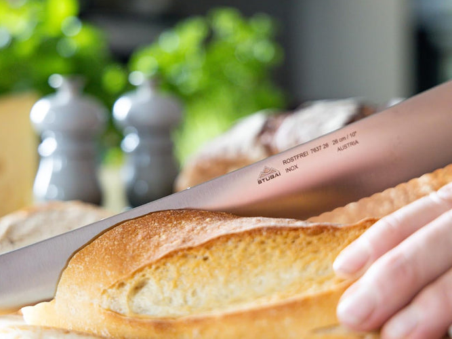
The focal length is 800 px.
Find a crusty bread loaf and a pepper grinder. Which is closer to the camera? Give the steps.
Crusty bread loaf: at (203, 278), depth ≈ 41.6 cm
Pepper grinder: at (68, 144), depth ≈ 64.5 cm
Comparison: 41.6 < 64.5
Closer: crusty bread loaf
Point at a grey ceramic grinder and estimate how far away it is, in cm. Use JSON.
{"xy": [147, 142], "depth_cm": 67.7}
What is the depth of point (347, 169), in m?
0.44
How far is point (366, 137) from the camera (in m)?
0.44
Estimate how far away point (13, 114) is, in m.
0.70
